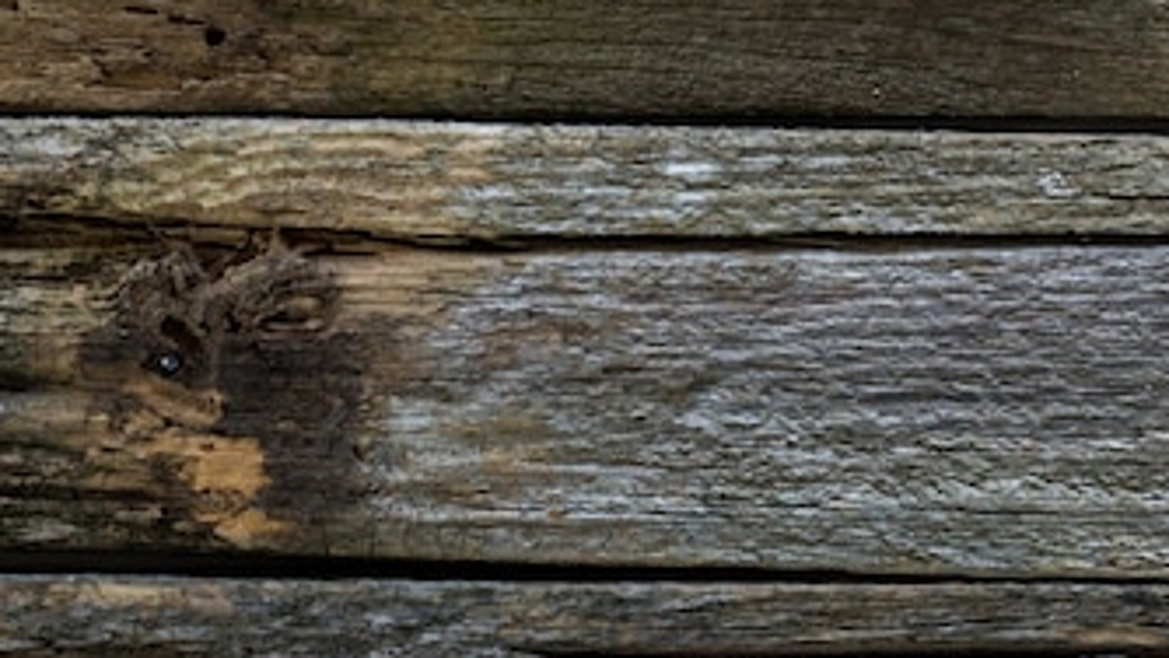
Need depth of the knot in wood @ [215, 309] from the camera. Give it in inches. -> Roughly 32 inches.
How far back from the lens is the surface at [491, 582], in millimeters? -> Around 825 millimeters.
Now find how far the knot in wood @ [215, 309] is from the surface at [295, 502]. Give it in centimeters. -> It's about 7 centimeters.
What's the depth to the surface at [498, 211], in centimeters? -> 82 centimeters from the camera.
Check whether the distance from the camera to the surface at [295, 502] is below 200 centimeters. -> yes
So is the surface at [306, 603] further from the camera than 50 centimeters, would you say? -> yes
